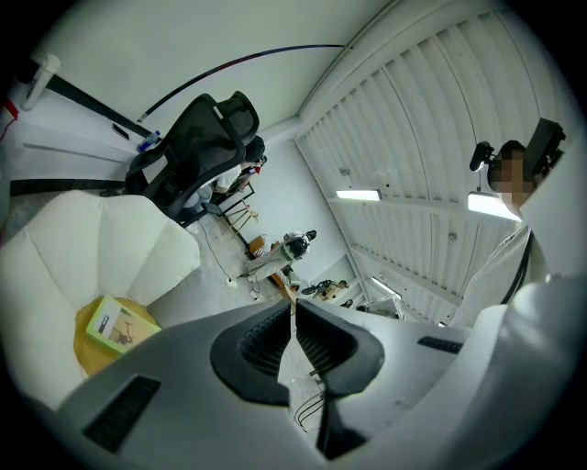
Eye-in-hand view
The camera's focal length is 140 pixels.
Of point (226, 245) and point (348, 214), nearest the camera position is point (226, 245).
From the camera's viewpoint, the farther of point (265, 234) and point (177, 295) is point (265, 234).
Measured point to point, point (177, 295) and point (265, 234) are 2.94 meters apart.
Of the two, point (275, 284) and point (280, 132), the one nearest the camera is point (280, 132).
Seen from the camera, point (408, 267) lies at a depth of 2.50 meters.
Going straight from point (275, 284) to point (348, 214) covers 2.69 meters.
